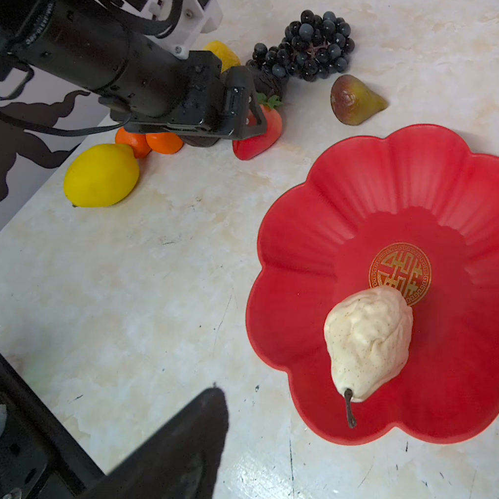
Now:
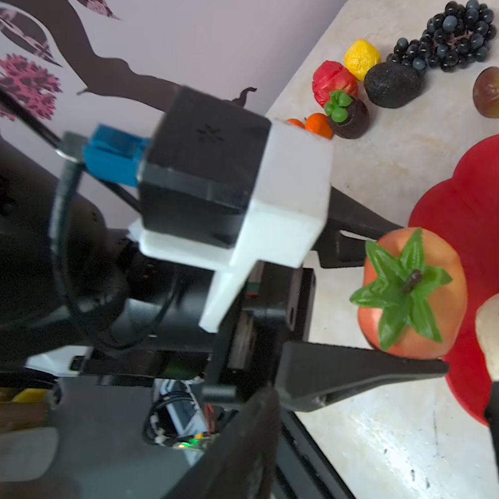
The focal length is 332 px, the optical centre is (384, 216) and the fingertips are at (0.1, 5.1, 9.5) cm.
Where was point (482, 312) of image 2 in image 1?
[330, 316]
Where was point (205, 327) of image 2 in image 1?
out of view
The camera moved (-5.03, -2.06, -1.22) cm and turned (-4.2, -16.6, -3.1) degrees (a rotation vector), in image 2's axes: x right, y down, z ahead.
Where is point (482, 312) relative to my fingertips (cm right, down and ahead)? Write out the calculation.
Match in image 1: (330, 316)
Lens distortion: small
With the camera's turn undone = (330, 316) rotated by (4.2, 16.6, 3.1) degrees = (422, 289)
Parallax in x = 422 - 482 = -60 px
Pixels from centre = 422 - 384 = 38 px
Depth = (focal length · move right - pixels from centre · move ahead) / parallax = (332 · (-5.03) - 38 · (-1.22)) / (-60) = (-1669.96 - (-46.36)) / (-60) = -1623.6 / (-60) = 27.1 cm
Right of the camera ≈ 8.0 cm
Down from the camera ≈ 7.3 cm
From the fingertips = (right, down, depth) - fingertips = (8.0, 7.3, 27.1) - (0.1, 5.1, 9.5) = (7.9, 2.2, 17.6) cm
Between the fingers? no
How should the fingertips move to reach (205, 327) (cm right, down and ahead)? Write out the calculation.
Match in image 1: out of view, so can't triangulate
Depth by eye ≈ 15.0 cm
Right of the camera ≈ -8.1 cm
Down from the camera ≈ 4.7 cm
From the fingertips = (right, down, depth) - fingertips = (-8.1, 4.7, 15.0) - (0.1, 5.1, 9.5) = (-8.2, -0.4, 5.5) cm
Between the fingers? no
